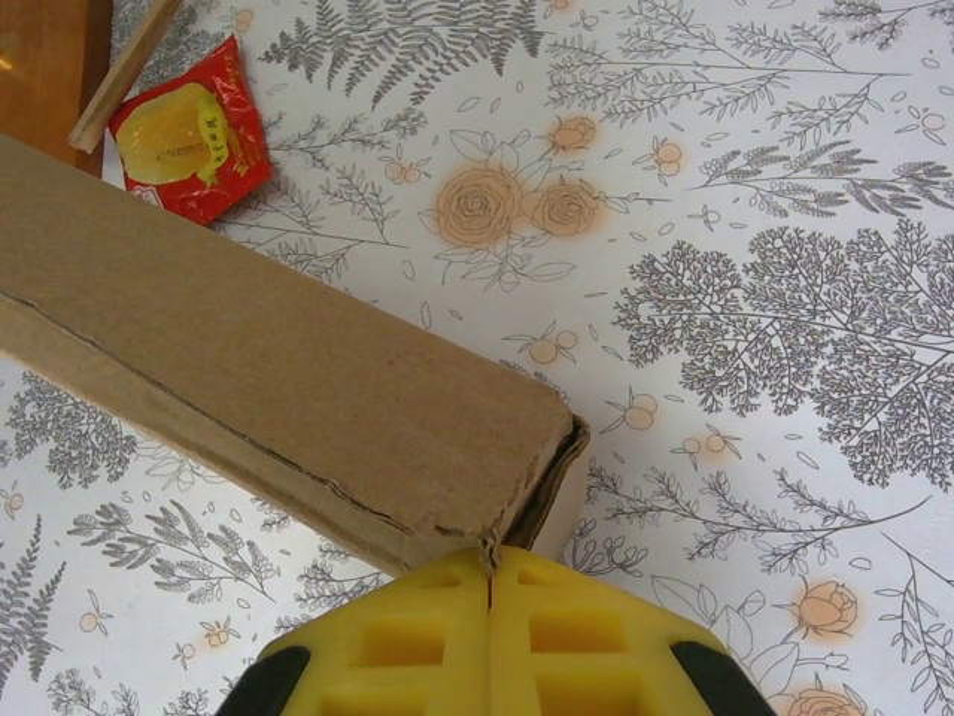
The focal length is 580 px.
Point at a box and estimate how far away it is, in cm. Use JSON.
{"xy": [412, 448], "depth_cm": 9.8}
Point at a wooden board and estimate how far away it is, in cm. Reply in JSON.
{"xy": [54, 41], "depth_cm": 33.2}
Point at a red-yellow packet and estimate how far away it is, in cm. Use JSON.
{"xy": [190, 137], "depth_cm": 29.9}
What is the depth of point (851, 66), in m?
0.255
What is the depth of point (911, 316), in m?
0.224
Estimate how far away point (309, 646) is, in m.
0.064
